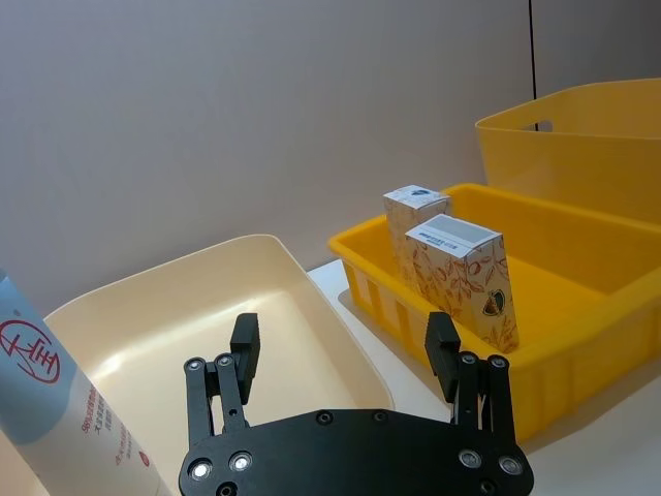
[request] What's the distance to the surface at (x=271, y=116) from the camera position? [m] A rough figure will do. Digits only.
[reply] 0.45
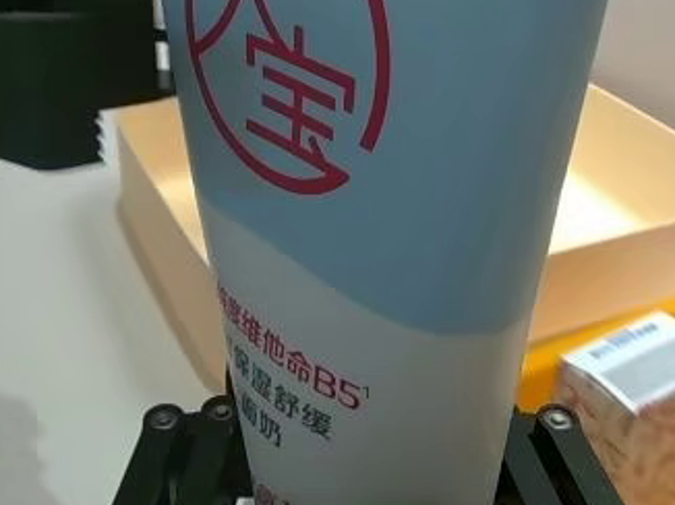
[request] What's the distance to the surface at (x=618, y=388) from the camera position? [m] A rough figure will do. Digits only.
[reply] 0.29
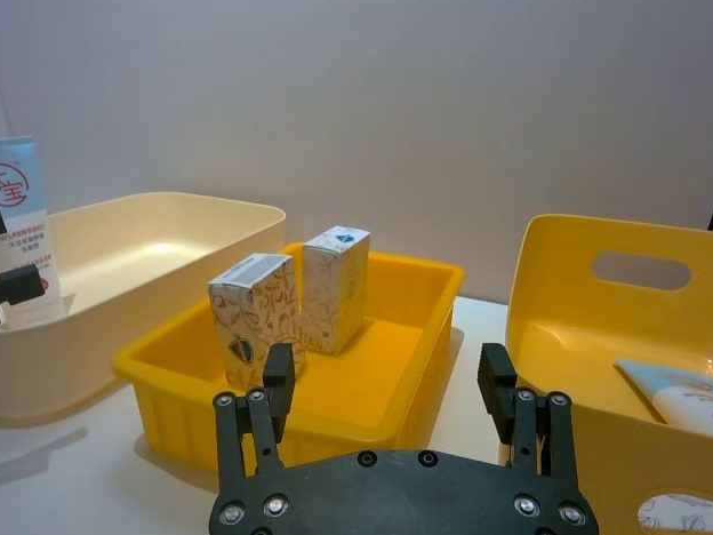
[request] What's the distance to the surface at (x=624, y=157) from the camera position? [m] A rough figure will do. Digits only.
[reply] 0.41
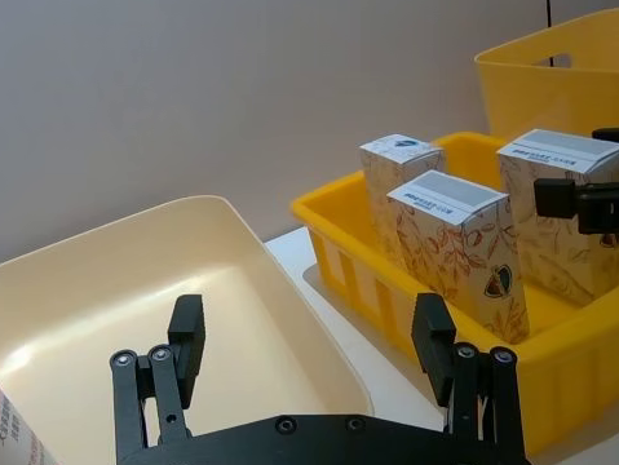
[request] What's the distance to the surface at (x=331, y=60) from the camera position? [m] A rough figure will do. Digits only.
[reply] 0.48
